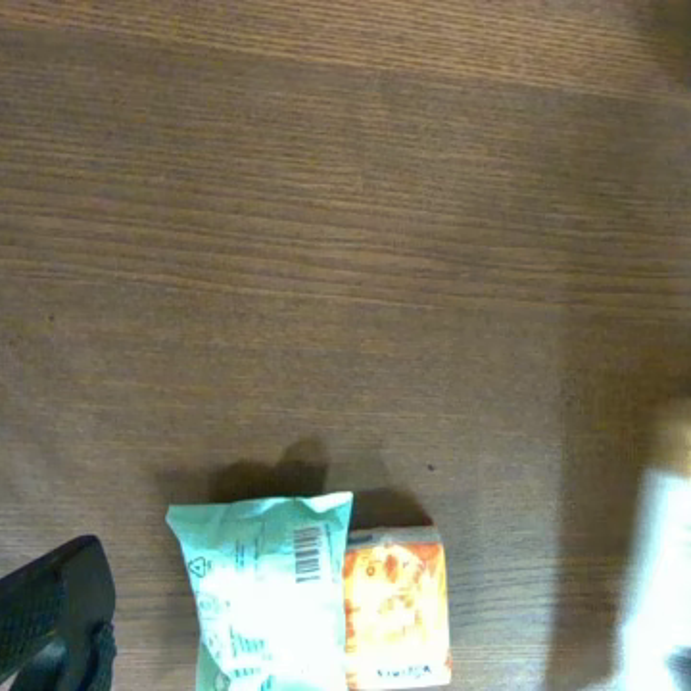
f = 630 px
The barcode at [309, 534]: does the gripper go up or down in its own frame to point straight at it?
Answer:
Down.
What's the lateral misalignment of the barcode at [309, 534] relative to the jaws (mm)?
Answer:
51 millimetres to the left.
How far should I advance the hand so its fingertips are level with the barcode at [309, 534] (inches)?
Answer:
5.5 inches.
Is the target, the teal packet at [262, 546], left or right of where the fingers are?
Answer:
Left.
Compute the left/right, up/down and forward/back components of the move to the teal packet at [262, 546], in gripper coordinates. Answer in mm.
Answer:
71 millimetres to the left / 126 millimetres down / 134 millimetres forward.
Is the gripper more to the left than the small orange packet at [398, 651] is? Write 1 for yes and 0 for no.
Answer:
0
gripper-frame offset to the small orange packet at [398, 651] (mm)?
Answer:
13 millimetres to the left / 187 millimetres down / 129 millimetres forward.
